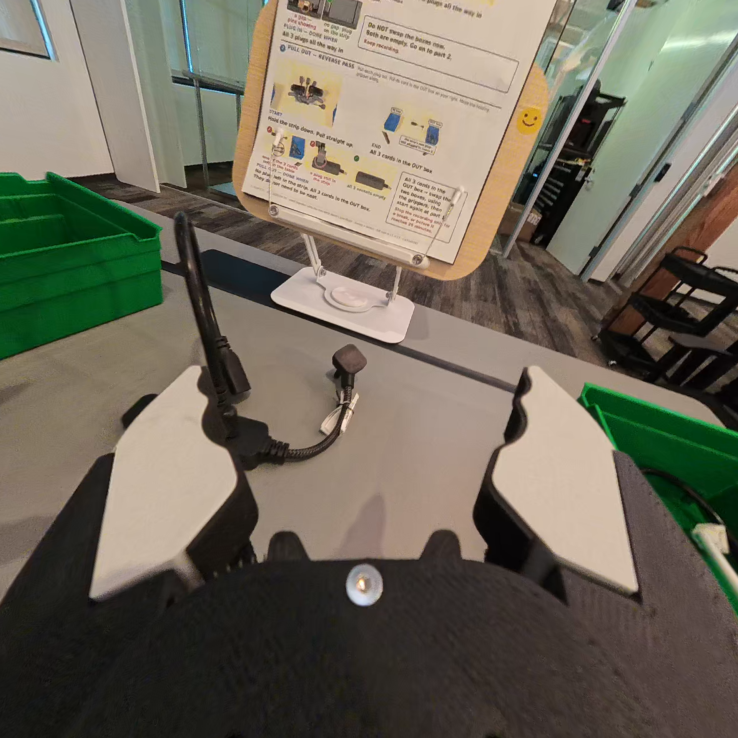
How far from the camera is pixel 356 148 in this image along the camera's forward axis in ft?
1.214

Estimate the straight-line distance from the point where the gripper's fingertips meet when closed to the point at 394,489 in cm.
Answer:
19.6

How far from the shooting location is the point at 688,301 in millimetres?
3946

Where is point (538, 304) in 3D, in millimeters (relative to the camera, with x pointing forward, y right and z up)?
(2748, 1506, 571)

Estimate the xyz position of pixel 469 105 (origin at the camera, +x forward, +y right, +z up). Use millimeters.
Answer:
(340, 110, 289)

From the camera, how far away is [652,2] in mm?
3358

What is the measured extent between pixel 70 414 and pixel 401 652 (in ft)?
1.187

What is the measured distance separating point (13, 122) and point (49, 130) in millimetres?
212

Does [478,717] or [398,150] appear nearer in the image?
[478,717]

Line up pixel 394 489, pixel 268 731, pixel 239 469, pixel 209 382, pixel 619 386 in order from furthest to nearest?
1. pixel 619 386
2. pixel 394 489
3. pixel 209 382
4. pixel 239 469
5. pixel 268 731

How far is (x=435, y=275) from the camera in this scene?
39.8 centimetres

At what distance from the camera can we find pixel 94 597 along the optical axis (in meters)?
0.052

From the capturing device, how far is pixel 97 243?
1.041 feet

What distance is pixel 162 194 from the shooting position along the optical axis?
9.328 feet

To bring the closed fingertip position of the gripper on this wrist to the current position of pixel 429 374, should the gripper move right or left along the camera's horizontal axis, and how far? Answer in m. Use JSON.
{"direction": "right", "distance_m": 0.088}

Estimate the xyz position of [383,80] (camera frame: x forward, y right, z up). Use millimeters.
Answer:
(345, 16, 322)

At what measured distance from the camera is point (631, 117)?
340.4 cm

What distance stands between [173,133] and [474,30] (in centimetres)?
361.2

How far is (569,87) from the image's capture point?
142.87 inches

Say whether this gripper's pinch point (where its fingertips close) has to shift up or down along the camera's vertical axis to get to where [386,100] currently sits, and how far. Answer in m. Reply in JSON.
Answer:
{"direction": "up", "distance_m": 0.298}

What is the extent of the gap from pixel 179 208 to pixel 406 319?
9.919ft

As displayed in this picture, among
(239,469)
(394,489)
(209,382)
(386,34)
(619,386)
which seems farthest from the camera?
(619,386)

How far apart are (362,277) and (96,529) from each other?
242.7 centimetres

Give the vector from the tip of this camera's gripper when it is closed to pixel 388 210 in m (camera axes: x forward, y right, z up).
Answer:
(0.235, 0.026, 0.189)

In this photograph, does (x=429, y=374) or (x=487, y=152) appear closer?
(x=487, y=152)

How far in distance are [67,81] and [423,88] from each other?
3.474m

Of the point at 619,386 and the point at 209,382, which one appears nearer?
the point at 209,382
